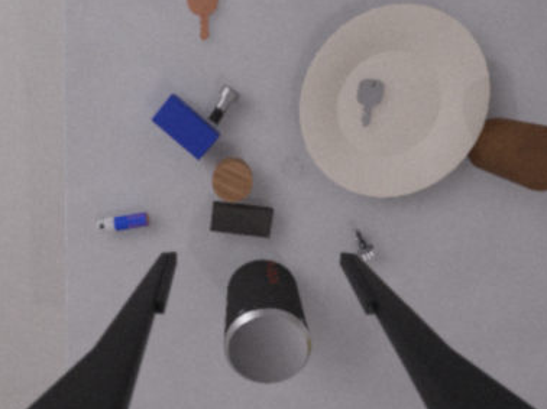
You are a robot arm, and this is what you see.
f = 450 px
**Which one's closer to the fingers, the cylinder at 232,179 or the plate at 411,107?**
cylinder

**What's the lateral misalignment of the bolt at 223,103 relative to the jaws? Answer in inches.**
0.6 left

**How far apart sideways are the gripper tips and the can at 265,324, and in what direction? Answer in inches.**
0.8 right

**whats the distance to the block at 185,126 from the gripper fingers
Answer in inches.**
10.7

